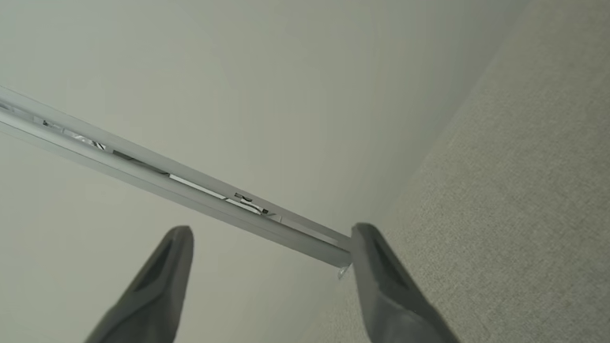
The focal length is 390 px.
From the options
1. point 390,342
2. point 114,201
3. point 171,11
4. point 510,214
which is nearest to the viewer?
point 390,342

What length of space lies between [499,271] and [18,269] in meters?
0.90

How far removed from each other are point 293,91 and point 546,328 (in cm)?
51.9

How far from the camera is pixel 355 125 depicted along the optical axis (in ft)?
2.21

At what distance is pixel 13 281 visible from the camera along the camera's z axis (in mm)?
759

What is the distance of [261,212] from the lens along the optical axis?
0.74m

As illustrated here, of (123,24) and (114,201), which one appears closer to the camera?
(123,24)

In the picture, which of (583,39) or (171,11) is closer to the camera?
(583,39)

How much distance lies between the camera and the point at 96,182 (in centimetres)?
69.2

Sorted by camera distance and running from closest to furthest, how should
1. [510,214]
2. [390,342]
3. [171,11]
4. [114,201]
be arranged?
[390,342]
[510,214]
[171,11]
[114,201]

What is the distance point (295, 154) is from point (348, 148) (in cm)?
9.2

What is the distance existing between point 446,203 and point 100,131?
59.1 cm

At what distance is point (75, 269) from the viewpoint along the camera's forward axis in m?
0.75

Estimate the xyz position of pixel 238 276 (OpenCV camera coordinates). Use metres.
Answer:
(-0.137, 0.215, 0.776)

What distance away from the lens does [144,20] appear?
0.60 meters

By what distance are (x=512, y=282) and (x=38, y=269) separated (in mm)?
869

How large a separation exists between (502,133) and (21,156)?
0.75 metres

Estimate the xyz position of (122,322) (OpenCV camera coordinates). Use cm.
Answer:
(-3.5, 2.8, 6.9)

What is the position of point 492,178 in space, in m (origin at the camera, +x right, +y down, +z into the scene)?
(0.133, 0.005, 0.292)

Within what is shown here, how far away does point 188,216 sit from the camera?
720mm

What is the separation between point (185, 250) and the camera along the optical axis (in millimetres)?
93

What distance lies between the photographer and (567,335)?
0.594 ft

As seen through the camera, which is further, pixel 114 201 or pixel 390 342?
pixel 114 201
